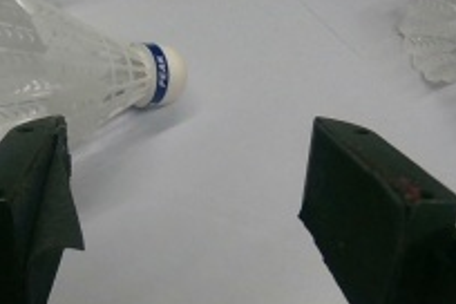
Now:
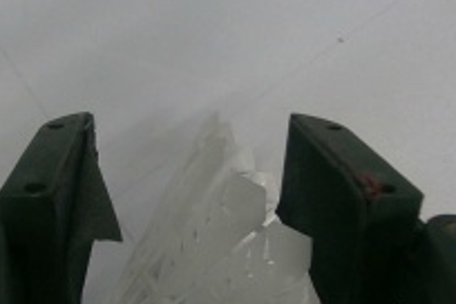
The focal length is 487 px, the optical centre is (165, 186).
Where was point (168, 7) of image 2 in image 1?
out of view
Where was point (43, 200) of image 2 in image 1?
on the gripper
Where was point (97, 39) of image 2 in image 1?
out of view
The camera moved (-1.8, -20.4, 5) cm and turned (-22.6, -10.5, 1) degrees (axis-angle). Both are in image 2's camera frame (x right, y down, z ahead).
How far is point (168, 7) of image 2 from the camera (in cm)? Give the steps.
In image 1: out of view, so can't triangulate
Depth by eye ≈ 14.7 cm
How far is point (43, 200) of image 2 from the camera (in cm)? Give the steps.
In image 1: it moves with the camera, so can't triangulate
Depth by eye ≈ 7.7 cm
